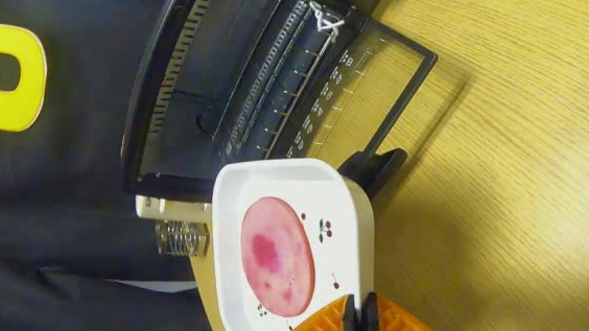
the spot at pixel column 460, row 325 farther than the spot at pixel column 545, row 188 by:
28 millimetres
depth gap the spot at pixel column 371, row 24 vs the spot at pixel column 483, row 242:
79 millimetres
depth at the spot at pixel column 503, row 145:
169 millimetres
